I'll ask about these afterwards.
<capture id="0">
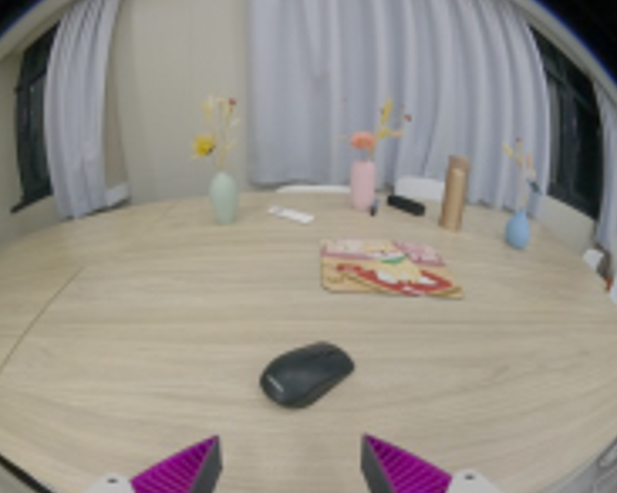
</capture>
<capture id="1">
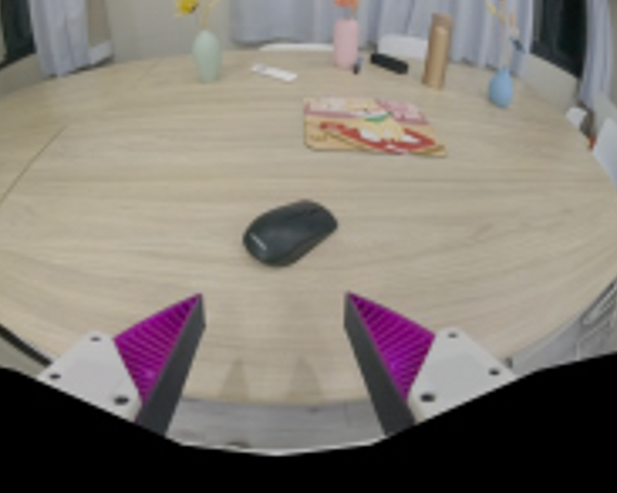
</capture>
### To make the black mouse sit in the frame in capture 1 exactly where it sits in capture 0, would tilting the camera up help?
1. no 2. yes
2.

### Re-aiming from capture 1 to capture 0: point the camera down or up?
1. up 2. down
1.

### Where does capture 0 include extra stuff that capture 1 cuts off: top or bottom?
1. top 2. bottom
1.

